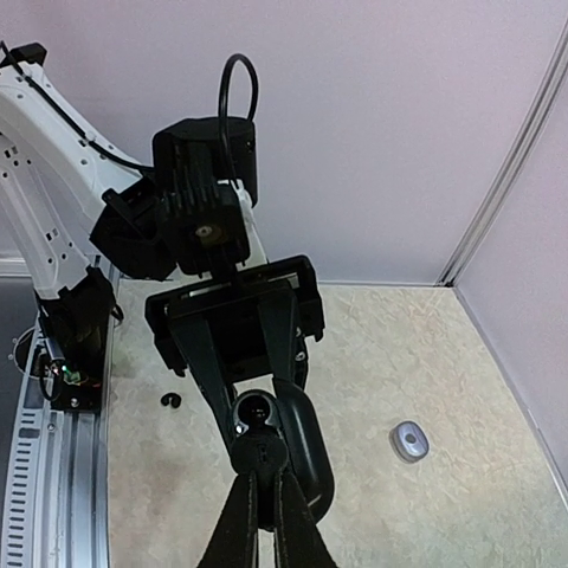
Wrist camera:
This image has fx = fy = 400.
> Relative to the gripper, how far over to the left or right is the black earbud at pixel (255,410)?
Left 0.1 inches
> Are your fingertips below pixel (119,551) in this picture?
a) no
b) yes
a)
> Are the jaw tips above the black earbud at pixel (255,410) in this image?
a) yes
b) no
b)
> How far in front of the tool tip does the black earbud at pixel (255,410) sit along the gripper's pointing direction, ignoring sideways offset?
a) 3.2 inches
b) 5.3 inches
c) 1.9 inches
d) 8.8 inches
c)
